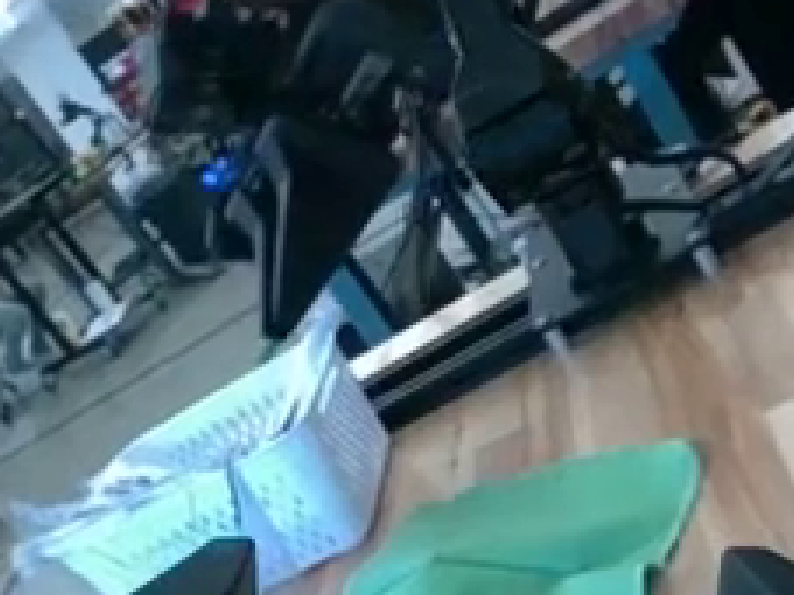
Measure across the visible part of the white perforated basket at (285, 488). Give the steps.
Actual size: about 20.8 cm
Edge pixels: (88, 580), (377, 416)
Size in the image = sqrt((377 - 88)^2 + (580 - 416)^2) = 332 px
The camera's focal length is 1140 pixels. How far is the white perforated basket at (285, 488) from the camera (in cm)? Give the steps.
Distance = focal length * actual size / size in the image = 1140 * 20.8 / 332 = 71.4 cm
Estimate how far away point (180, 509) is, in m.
0.662
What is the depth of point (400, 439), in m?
0.784
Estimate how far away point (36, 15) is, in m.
5.518
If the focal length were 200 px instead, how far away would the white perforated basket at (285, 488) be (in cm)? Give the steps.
Distance = focal length * actual size / size in the image = 200 * 20.8 / 332 = 12.5 cm
